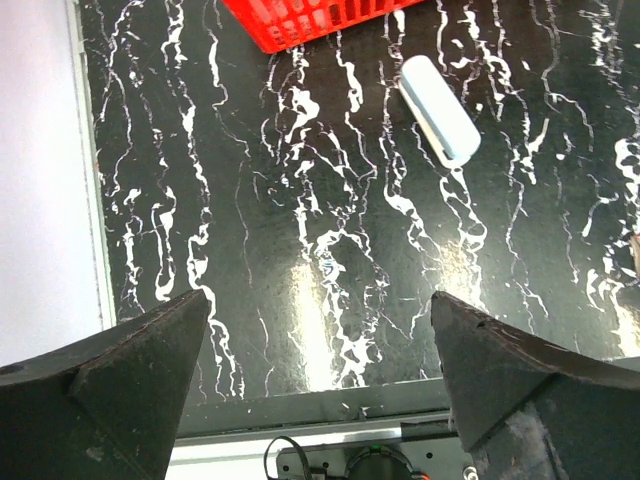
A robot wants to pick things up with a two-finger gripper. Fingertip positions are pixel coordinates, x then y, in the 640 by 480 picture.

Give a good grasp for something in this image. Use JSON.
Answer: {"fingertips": [[408, 128], [460, 99]]}

